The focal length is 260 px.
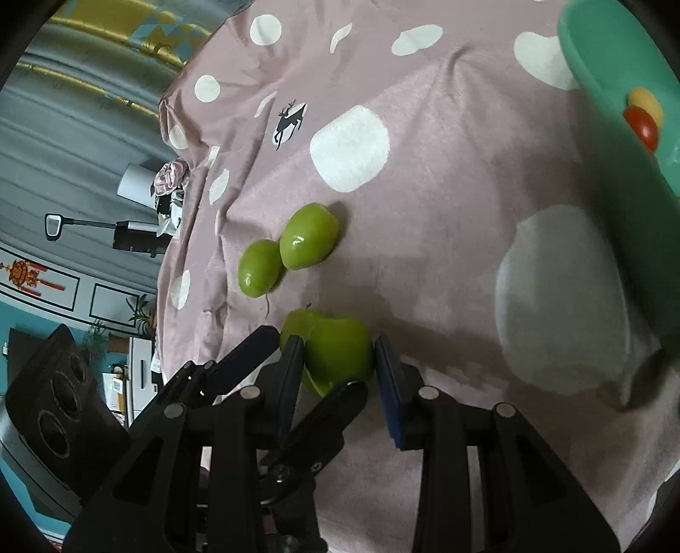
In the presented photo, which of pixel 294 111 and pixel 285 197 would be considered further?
pixel 294 111

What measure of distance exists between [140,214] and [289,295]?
1.522 metres

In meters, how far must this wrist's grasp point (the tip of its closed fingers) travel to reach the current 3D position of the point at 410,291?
0.047

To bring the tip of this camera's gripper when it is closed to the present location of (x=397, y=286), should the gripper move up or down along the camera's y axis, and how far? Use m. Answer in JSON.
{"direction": "up", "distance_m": 0.031}

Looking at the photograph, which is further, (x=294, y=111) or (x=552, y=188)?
(x=294, y=111)

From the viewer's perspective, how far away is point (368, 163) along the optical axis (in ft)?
0.595

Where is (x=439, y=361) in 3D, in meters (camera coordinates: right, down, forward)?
(0.046, 0.040, 0.112)

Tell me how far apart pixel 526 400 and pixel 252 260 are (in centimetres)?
20.1

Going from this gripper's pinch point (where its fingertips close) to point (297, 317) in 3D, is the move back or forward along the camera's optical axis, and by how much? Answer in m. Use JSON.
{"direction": "forward", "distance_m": 0.021}

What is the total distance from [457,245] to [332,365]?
8.3cm

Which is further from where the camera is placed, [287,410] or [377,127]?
[377,127]

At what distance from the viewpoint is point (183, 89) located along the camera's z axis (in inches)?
15.77

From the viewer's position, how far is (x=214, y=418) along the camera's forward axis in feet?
0.211

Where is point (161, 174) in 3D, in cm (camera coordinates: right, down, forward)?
(-54.5, -31.3, 60.9)

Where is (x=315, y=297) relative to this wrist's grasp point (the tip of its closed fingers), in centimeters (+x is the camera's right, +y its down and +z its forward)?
(-1.9, -2.2, 5.5)

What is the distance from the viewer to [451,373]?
10.5 cm

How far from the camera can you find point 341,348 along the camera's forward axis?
4.37 inches

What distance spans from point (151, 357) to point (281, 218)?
6.999 ft

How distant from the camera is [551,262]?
0.072 metres

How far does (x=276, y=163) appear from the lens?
0.279 meters

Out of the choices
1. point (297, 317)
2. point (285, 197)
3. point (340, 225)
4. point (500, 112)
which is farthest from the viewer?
point (285, 197)

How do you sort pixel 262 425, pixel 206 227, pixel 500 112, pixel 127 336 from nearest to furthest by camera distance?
pixel 262 425 → pixel 500 112 → pixel 206 227 → pixel 127 336

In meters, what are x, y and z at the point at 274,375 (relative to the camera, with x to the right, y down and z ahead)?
(-0.024, 0.036, 0.089)

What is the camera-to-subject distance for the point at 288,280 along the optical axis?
21.0cm

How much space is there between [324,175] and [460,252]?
0.436ft

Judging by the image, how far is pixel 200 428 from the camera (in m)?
0.060
